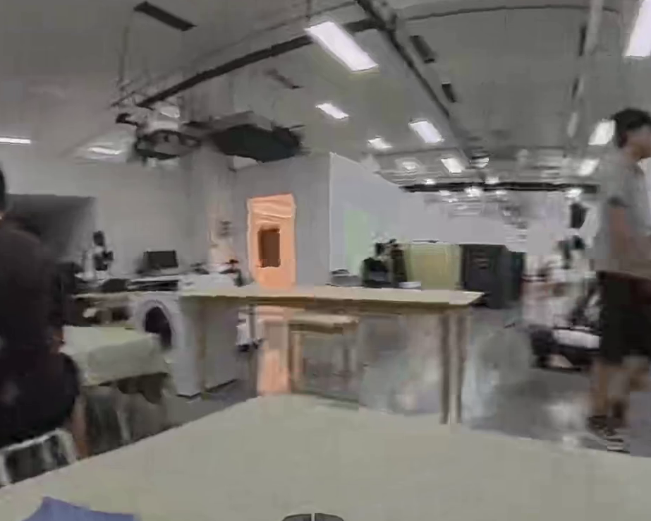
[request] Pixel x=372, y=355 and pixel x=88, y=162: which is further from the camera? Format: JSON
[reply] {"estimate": "pixel x=88, y=162"}
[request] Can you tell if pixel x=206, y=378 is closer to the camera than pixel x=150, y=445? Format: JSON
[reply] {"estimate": false}
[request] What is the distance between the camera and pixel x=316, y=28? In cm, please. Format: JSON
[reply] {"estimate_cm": 384}
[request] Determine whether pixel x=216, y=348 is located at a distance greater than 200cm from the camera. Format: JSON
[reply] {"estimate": true}
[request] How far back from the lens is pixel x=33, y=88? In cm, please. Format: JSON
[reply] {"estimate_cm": 529}
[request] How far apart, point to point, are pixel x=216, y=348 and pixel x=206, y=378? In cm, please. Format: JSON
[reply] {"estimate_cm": 23}
